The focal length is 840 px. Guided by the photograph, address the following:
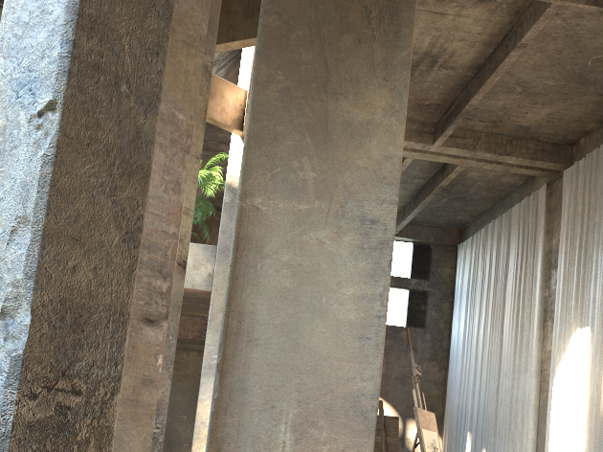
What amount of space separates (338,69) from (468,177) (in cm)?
1958

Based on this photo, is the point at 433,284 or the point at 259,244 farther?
the point at 433,284

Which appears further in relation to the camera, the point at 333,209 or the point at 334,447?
the point at 333,209

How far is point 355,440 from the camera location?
5.43m

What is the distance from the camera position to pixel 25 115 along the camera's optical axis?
2.06 meters

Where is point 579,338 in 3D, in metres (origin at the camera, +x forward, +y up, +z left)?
(19.09, -2.57, -6.36)

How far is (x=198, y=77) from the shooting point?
208 inches

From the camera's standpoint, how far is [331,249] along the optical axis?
572cm

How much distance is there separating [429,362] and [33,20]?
93.5ft

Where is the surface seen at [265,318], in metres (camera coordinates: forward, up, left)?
(5.55, -0.61, 0.24)

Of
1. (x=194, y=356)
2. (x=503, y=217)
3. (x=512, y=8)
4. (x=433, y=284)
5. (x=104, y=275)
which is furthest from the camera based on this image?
(x=433, y=284)

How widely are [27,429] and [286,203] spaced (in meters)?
3.99

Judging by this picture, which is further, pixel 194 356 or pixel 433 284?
pixel 433 284

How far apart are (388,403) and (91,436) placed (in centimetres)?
2795

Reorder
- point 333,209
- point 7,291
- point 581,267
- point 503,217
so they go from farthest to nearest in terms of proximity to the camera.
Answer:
point 503,217 → point 581,267 → point 333,209 → point 7,291

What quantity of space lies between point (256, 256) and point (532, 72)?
13.9 m

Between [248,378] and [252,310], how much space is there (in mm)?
451

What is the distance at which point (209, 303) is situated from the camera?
57.7 feet

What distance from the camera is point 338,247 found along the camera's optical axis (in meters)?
5.73

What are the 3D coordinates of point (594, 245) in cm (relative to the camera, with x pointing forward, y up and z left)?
(1918, -46, -666)

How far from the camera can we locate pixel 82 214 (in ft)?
6.62

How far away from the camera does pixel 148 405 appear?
4.75 meters

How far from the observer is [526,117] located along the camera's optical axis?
20.4 meters
